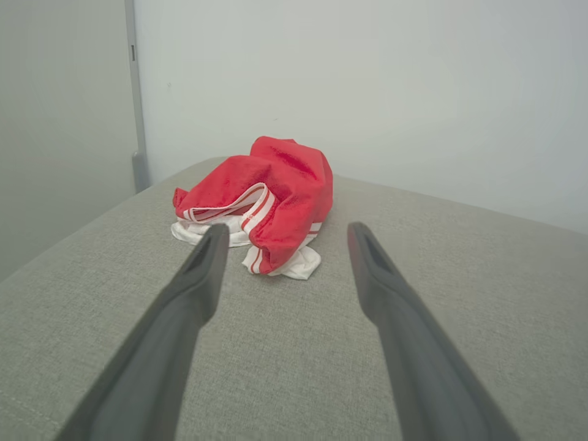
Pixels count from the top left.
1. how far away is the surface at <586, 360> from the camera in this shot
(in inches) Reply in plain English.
The surface at <586, 360> has a depth from the camera of 9.7 in.
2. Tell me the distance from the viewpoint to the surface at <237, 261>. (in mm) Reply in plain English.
The z-distance from the camera to the surface at <237, 261> is 307 mm.
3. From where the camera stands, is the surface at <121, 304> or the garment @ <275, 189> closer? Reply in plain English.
Of the surface at <121, 304> and the garment @ <275, 189>, the camera is closer to the surface at <121, 304>.
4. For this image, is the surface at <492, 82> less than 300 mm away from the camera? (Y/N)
N.
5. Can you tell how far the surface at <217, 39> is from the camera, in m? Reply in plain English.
The range from the camera to the surface at <217, 39> is 0.686 m.
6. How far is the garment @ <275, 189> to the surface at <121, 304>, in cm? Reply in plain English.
Measured point to point, the garment @ <275, 189> and the surface at <121, 304> are 17.1 cm apart.
